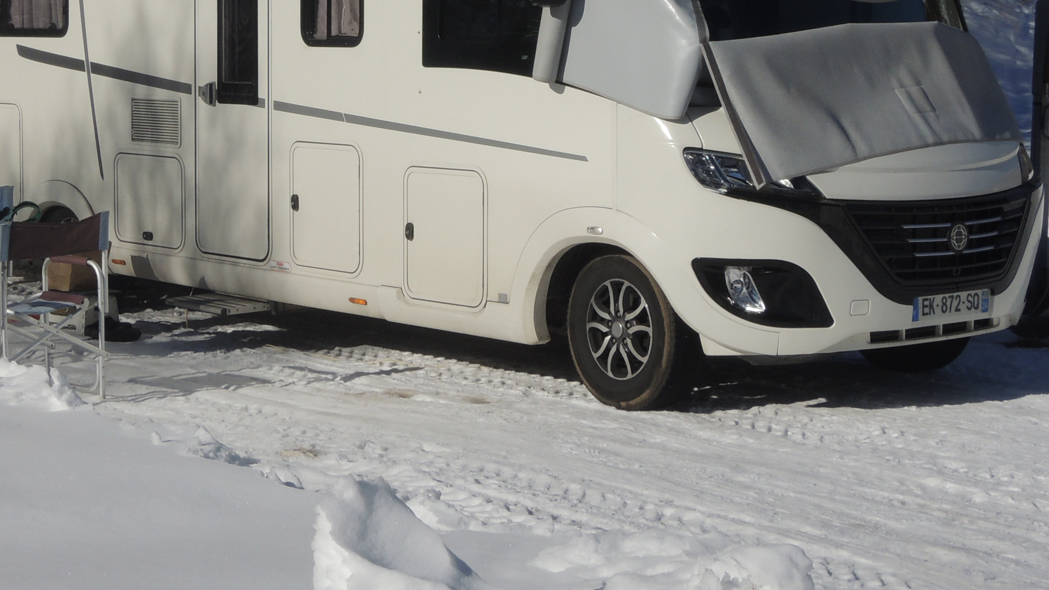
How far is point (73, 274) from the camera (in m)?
9.828
